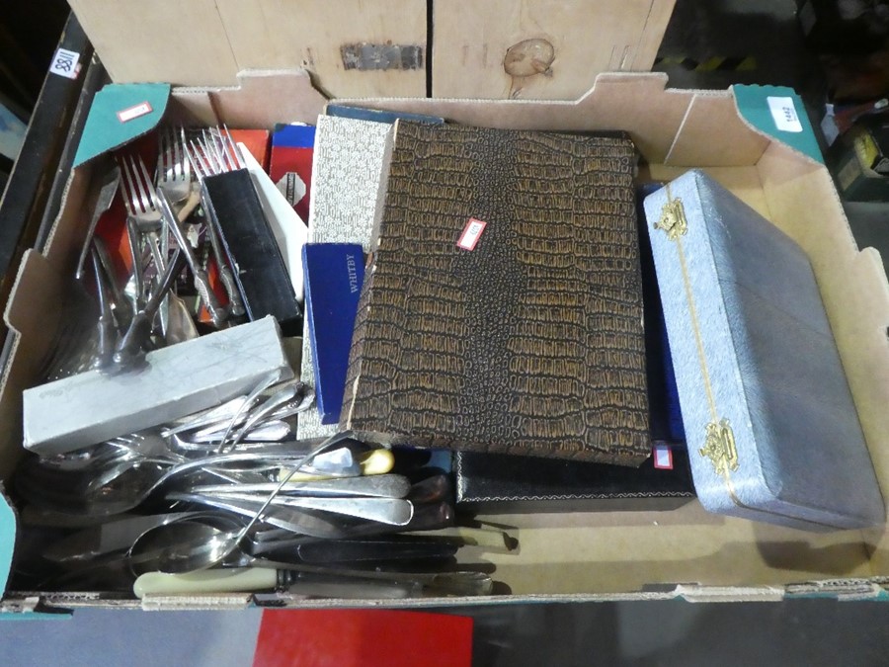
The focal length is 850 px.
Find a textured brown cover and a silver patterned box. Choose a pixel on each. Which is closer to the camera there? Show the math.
Textured brown cover: pixel (503, 298), depth ~ 63.6 cm
Silver patterned box: pixel (341, 210), depth ~ 71.0 cm
Comparison: 63.6 < 71.0
Closer: textured brown cover
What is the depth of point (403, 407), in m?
0.594
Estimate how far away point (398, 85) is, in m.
0.757
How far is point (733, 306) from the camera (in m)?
0.631
